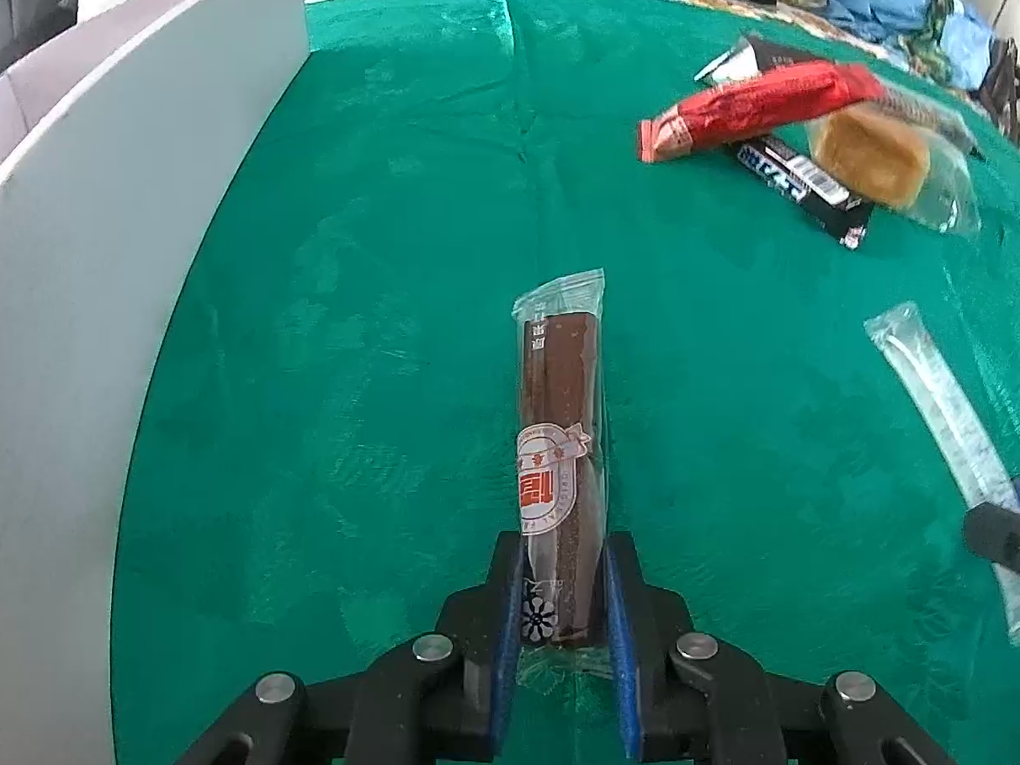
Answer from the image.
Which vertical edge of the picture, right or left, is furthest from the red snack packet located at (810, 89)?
left
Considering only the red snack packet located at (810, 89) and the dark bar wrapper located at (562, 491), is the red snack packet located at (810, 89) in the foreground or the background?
the background
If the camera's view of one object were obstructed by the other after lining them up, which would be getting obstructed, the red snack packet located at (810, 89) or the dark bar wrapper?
the red snack packet
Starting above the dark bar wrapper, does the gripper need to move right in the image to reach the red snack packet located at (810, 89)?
yes
